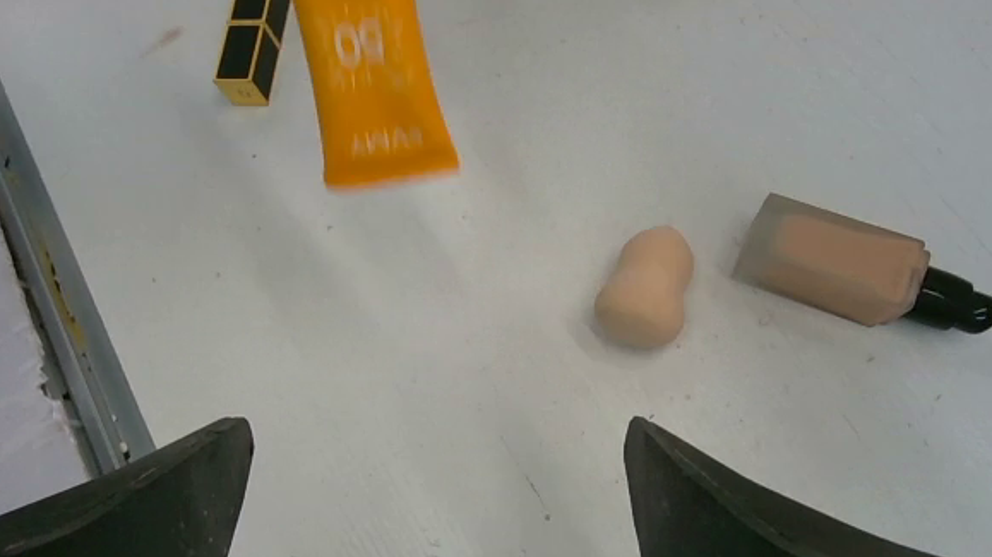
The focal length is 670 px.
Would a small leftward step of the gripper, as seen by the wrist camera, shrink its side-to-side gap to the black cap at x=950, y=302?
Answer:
No.
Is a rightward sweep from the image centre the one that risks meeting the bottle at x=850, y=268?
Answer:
Yes.
